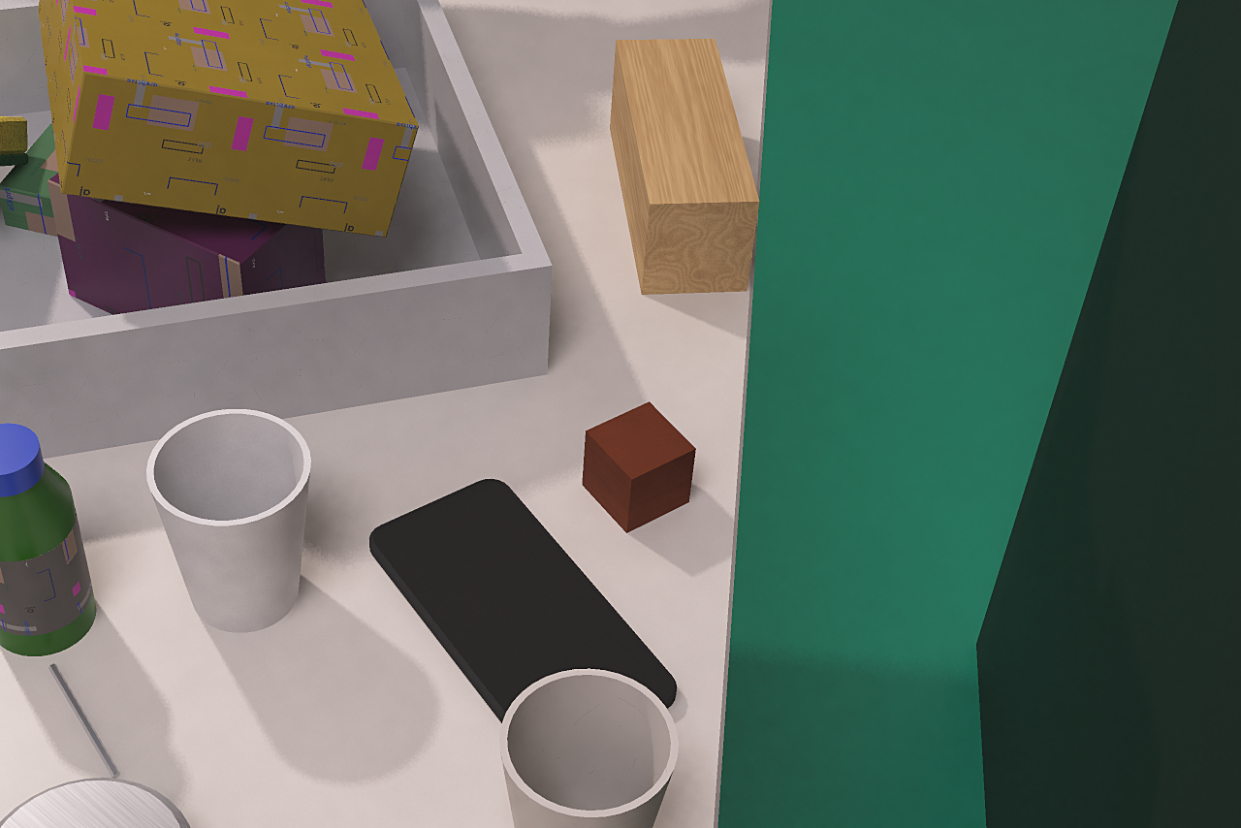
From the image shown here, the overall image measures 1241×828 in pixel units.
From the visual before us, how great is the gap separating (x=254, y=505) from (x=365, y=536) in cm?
5.9

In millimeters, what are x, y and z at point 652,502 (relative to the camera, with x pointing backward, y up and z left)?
(-895, -43, -16)

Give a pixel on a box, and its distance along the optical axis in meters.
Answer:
(229,109), 0.859 meters

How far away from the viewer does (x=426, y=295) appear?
0.910m

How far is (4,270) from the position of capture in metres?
1.002

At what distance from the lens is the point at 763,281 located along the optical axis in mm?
2108

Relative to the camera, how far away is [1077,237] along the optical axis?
2.201m

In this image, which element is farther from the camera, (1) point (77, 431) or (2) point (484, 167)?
(2) point (484, 167)

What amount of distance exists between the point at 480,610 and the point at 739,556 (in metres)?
0.980

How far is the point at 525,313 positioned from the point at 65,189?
0.230m

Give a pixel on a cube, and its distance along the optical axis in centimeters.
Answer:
(638, 466), 87.7 centimeters

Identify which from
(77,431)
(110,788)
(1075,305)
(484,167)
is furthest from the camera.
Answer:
(1075,305)

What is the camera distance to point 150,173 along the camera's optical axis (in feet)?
2.842

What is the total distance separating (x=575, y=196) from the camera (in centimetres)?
108.3

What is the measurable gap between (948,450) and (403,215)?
100.4 cm

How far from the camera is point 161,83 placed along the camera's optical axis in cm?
84.2

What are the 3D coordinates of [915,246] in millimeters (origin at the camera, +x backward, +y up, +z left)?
(-2170, 196, -347)

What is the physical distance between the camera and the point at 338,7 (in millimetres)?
985
